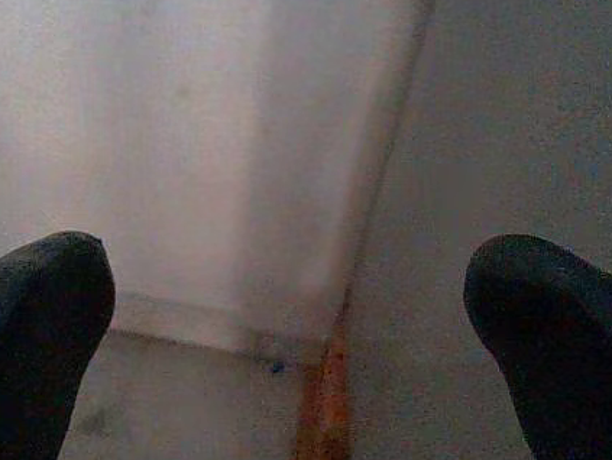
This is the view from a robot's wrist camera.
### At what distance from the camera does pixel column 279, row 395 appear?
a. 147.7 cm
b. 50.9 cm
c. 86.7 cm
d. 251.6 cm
c.

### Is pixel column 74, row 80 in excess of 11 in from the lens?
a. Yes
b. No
a.

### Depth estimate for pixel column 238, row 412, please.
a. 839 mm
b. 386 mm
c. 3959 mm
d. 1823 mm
a.

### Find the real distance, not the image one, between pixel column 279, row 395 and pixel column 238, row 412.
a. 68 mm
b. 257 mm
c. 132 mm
a.

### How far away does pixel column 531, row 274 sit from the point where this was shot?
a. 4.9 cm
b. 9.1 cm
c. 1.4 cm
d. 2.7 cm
b.

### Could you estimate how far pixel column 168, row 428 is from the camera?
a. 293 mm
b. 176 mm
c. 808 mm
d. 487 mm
c.

